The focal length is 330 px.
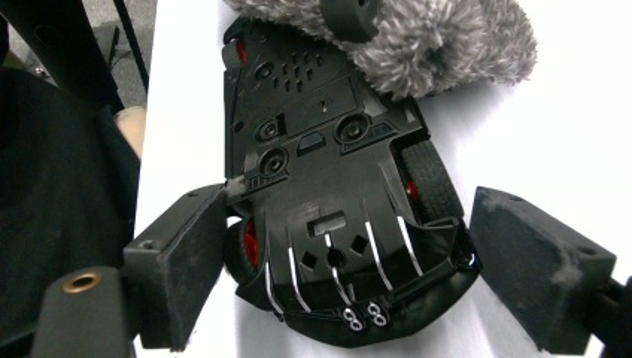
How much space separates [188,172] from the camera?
14.4cm

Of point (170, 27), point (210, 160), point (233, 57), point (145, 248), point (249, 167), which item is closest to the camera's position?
point (145, 248)

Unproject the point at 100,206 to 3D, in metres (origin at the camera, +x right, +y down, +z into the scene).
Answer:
(-0.138, 0.018, 0.207)

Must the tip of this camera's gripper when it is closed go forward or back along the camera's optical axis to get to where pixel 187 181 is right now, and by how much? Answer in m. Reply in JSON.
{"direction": "forward", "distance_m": 0.030}

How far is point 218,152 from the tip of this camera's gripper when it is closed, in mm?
67

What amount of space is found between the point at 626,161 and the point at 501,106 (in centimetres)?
5.5

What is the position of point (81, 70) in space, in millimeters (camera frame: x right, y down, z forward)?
(-272, -125, 373)

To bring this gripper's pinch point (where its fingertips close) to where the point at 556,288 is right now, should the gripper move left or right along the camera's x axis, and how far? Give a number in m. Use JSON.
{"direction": "right", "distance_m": 0.037}

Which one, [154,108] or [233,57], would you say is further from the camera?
[154,108]

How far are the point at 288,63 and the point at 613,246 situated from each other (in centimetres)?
13.8

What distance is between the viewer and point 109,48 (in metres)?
1.15

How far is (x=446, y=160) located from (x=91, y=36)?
0.41 metres

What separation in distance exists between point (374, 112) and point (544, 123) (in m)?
0.11

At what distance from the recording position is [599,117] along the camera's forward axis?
0.15 meters

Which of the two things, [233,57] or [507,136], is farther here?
[507,136]

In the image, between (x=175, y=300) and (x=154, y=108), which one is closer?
(x=175, y=300)

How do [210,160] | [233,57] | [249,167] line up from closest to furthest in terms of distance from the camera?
[249,167]
[233,57]
[210,160]

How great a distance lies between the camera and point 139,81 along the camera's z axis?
1.09 meters

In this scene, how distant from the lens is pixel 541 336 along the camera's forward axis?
0.07m

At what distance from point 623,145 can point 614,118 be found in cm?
1.5

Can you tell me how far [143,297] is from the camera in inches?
2.43

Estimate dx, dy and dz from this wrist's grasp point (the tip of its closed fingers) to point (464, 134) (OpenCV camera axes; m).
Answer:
(0.059, -0.027, 0.036)

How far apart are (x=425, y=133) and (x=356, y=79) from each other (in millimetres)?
25

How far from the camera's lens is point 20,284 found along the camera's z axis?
17.1cm

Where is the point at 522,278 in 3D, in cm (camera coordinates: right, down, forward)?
(4.5, 2.2, 7.0)

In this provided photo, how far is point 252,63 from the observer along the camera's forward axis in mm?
114

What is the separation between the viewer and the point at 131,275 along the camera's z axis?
61 millimetres
